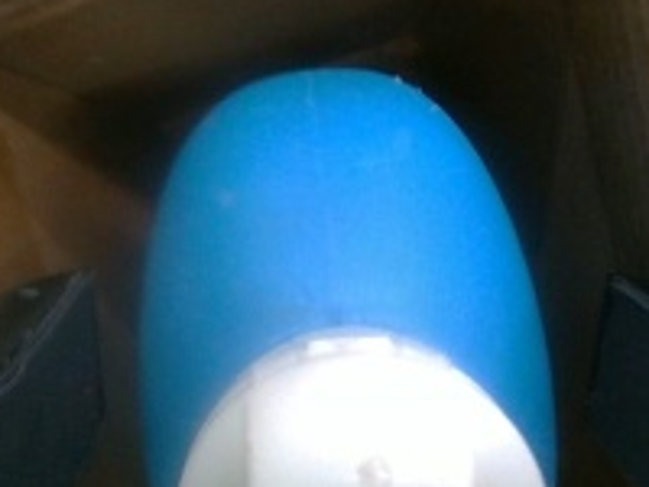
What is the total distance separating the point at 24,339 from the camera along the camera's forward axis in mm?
72

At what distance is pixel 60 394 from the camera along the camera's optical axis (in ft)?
0.261

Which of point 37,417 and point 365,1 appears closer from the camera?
point 37,417

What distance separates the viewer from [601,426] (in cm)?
9.3

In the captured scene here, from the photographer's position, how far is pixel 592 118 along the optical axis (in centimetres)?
11.1

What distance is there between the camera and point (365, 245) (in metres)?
0.077

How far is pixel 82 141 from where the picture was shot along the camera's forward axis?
0.146 meters

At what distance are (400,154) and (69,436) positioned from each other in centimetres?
5.3

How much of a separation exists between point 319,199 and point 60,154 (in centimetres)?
7.3

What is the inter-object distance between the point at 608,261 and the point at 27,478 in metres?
0.093

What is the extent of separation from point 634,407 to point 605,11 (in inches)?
2.10

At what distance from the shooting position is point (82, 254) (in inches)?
4.89

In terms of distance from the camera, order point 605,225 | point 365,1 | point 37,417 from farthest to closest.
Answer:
point 365,1, point 605,225, point 37,417

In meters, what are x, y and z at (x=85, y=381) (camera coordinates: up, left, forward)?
(-0.018, 0.031, 0.088)

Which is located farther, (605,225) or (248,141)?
(605,225)

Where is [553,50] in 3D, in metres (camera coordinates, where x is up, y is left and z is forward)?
(0.032, -0.037, 0.119)

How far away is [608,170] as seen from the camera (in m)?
0.111

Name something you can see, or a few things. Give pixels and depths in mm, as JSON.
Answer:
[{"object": "blue bottle", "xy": [342, 303], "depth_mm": 72}]
